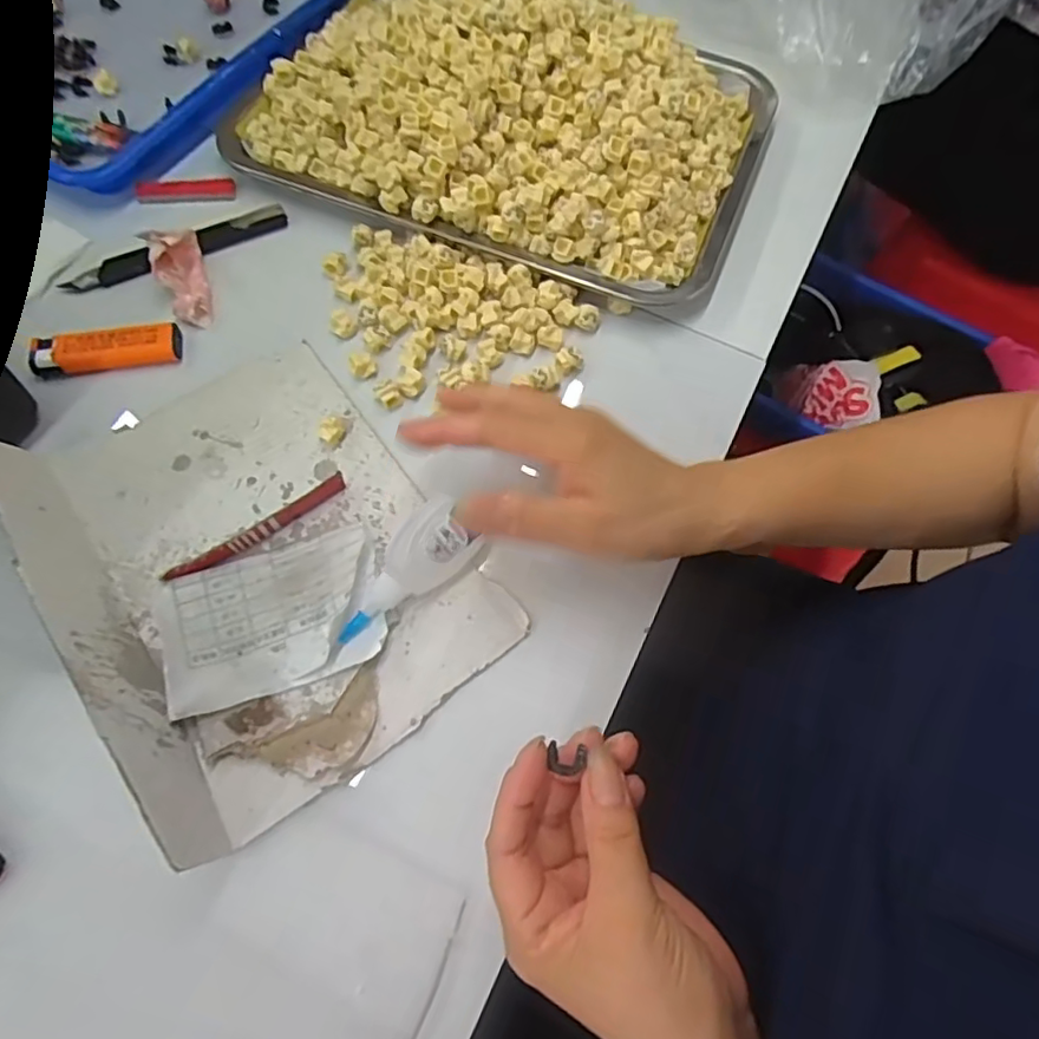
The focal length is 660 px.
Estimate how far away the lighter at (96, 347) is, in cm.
39.2
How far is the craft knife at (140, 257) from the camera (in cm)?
42.9
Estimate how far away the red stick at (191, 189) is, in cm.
45.6
